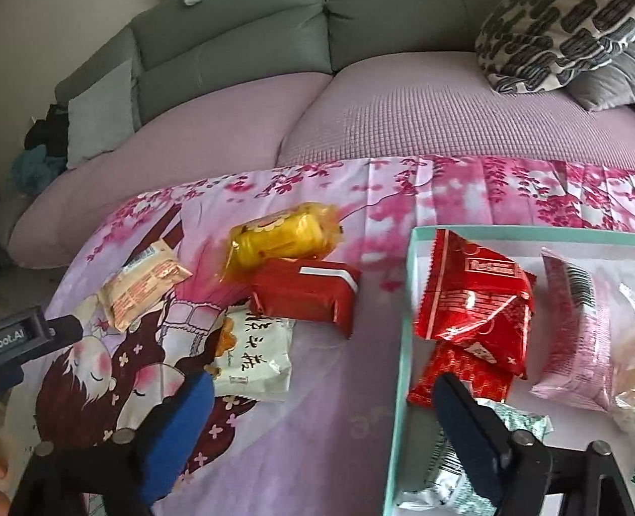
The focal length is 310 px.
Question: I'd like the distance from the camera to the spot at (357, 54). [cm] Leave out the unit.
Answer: 74.2

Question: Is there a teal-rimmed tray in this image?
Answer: yes

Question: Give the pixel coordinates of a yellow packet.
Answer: (284, 239)

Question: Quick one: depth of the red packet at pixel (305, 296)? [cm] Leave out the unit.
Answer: 19.8

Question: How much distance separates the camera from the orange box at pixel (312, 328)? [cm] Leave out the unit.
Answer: not found

